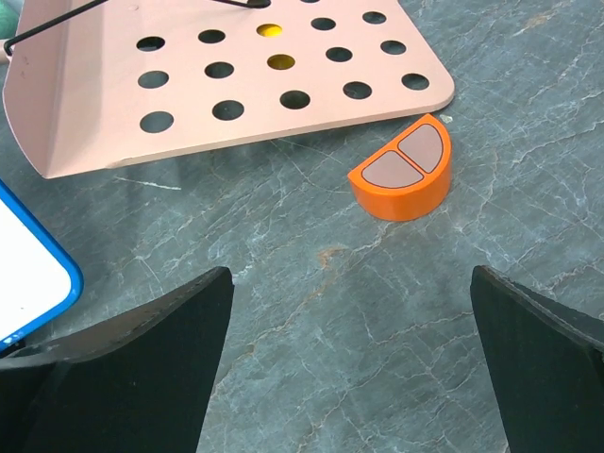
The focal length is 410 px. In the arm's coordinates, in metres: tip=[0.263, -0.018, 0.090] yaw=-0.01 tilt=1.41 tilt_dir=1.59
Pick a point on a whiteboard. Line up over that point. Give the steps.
Whiteboard: at (20, 277)
Where the gripper would land: (387, 334)
Error right in the picture: about -0.209 m
Error up in the picture: about 0.034 m
Picture right, in the arm's axes = (cos(yaw), sin(yaw)) = (cos(-0.01), sin(-0.01)) = (1.000, -0.010)
Picture up, in the arm's axes = (-sin(yaw), cos(yaw)) = (0.010, 1.000)
Move = error right * picture right + error up * picture up = -0.209 * (1.000, -0.010) + 0.034 * (0.010, 1.000) = (-0.209, 0.036) m
New position = tip + move = (0.263, -0.018) + (-0.209, 0.036) = (0.054, 0.018) m
Length of the move = sqrt((-0.209)^2 + 0.036^2) = 0.212 m
Lined up to begin with (within 0.02 m)? 0.212 >= 0.02, so no
